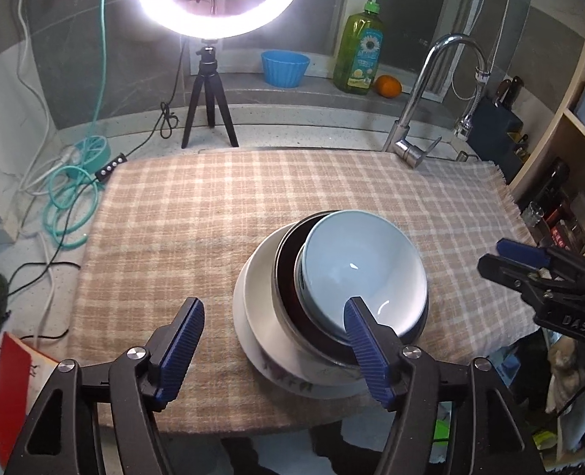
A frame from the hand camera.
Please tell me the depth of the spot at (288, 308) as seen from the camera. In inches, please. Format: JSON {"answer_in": 6.8}
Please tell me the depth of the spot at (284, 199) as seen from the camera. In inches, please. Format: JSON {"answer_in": 15.2}
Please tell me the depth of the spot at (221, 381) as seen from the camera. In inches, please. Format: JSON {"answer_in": 9.2}
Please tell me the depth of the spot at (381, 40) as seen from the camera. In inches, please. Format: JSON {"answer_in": 17.3}
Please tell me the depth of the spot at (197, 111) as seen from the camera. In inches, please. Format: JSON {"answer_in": 19.5}
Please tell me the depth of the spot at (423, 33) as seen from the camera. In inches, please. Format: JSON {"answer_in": 21.5}
